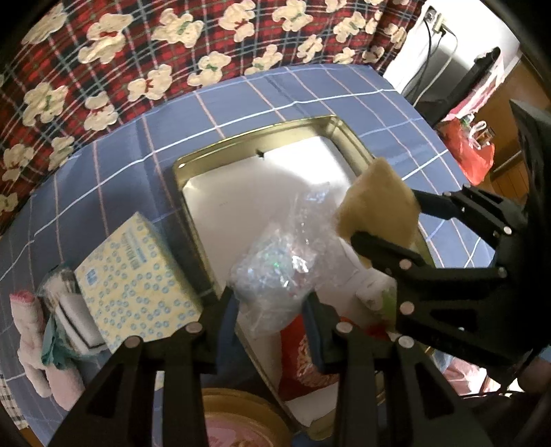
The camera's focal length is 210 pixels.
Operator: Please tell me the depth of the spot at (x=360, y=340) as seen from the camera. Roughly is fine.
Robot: 7 cm
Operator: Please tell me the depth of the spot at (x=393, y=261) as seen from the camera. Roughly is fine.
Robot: 11 cm
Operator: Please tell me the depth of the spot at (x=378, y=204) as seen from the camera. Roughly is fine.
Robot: 12 cm
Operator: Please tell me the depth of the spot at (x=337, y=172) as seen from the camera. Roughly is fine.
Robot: 24 cm
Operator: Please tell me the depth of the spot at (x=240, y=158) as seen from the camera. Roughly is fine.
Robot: 22 cm
